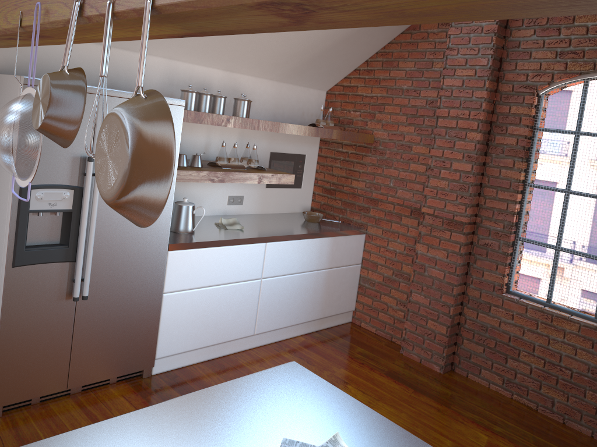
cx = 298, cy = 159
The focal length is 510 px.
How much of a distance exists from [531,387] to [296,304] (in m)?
1.77

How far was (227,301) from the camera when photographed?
3601mm

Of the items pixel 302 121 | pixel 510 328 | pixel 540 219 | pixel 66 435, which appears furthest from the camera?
pixel 540 219

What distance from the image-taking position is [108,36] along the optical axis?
106 cm

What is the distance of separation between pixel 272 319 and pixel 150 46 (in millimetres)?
2221

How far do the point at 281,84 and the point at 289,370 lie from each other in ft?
10.5

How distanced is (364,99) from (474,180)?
53.0 inches

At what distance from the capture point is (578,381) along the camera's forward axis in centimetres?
331

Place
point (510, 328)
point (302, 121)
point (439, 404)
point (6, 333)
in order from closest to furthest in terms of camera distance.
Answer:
point (6, 333) < point (439, 404) < point (510, 328) < point (302, 121)

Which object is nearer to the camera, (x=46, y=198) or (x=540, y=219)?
(x=46, y=198)

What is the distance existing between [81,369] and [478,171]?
9.61 feet

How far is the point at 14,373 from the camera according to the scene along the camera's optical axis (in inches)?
105

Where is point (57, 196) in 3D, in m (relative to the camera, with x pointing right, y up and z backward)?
(-1.26, -0.20, -2.68)

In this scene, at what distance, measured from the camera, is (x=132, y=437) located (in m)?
1.25

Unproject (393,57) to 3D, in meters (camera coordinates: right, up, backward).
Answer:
(0.83, 0.89, -4.47)

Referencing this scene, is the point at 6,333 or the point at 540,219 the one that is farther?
the point at 540,219

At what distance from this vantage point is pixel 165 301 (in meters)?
3.25

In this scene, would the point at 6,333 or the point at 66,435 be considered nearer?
the point at 66,435

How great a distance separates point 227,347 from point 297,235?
0.96 m

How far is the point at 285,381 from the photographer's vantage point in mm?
1624

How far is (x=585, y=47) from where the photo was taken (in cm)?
338

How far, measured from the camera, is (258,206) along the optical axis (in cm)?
462

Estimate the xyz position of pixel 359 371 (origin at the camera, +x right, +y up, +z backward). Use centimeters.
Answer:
(44, -154, -371)
